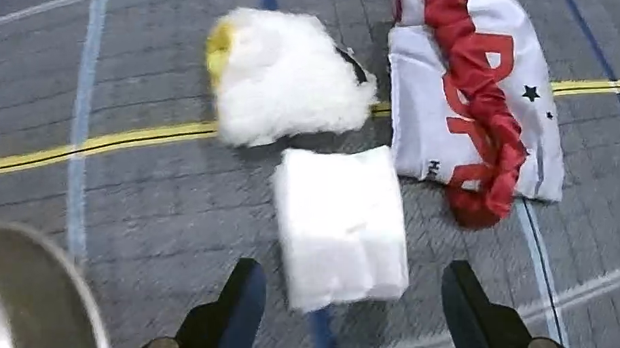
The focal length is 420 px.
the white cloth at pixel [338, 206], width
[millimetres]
approx. 48mm
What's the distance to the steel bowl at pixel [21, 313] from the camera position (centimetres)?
approx. 13.2cm
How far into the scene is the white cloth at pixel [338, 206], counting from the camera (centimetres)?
approx. 15.9cm
